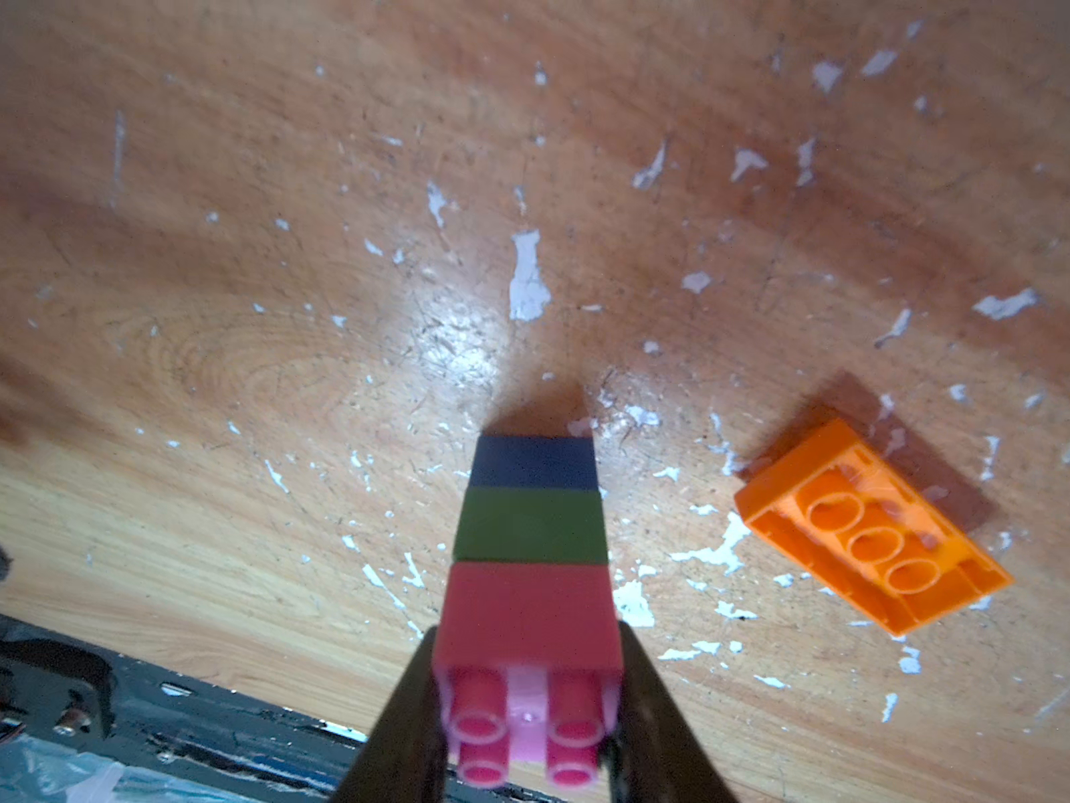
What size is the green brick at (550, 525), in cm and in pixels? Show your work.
Actual size ≈ 3.0 cm
Edges: (459, 523), (604, 527)
Apparent size = √((604 − 459)² + (527 − 523)²) = 145 px
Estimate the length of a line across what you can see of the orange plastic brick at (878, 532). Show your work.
Actual size ≈ 3.3 cm
Edges: (829, 587), (916, 492)
Apparent size = √((916 − 829)² + (587 − 492)²) = 129 px
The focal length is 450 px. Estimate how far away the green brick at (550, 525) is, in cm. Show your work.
Depth = focal length × actual size ÷ apparent size = 450 × 3.0 ÷ 145 = 9.3 cm
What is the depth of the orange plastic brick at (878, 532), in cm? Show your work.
Depth = focal length × actual size ÷ apparent size = 450 × 3.3 ÷ 129 = 11.5 cm
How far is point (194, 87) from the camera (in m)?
0.091
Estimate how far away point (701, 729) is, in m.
0.189
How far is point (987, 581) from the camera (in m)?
0.116
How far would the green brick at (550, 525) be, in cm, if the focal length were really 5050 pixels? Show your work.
Depth = focal length × actual size ÷ apparent size = 5050 × 3.0 ÷ 145 = 104.5 cm
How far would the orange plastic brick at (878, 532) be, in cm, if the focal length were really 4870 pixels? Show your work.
Depth = focal length × actual size ÷ apparent size = 4870 × 3.3 ÷ 129 = 124.6 cm
